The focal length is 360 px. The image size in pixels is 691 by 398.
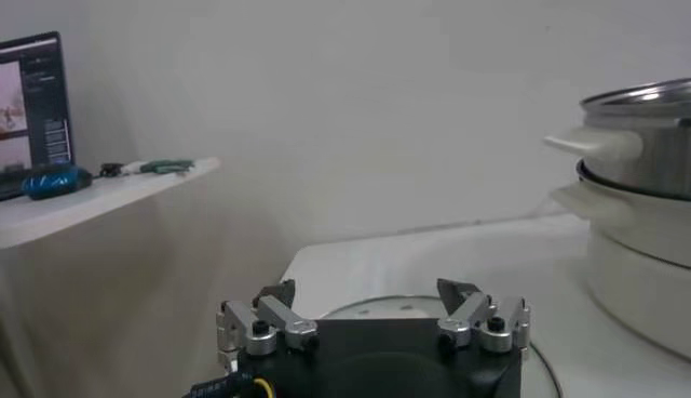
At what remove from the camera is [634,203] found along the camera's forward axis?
299mm

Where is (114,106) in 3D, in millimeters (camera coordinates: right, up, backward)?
(-467, 191, -701)

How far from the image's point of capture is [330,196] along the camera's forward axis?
2.289ft

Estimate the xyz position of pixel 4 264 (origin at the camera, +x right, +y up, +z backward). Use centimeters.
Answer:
(-82.2, -14.8, -84.0)

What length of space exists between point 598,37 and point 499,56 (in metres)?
0.15

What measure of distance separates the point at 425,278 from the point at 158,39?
0.64m

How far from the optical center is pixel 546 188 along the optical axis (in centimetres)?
64.3

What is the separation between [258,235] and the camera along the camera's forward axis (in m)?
0.74

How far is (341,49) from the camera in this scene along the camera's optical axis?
62.2 cm

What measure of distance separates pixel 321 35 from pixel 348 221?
344mm

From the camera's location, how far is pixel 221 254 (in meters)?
0.76

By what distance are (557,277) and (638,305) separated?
0.13 metres

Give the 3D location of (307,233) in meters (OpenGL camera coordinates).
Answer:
(-0.085, -0.062, -0.725)

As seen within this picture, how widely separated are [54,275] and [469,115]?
3.243 ft

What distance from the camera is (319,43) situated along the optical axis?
2.045ft

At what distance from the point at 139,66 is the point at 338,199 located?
0.46m

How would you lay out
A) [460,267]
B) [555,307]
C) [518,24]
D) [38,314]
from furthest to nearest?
[38,314] > [518,24] > [460,267] > [555,307]

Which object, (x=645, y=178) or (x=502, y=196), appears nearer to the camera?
(x=645, y=178)

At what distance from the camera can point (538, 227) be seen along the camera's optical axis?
608 millimetres

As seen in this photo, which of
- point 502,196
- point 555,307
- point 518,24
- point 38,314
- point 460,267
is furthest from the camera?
point 38,314

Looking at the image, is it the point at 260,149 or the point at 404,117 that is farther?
the point at 260,149

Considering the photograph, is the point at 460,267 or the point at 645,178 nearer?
the point at 645,178

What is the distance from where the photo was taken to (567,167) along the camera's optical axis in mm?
629
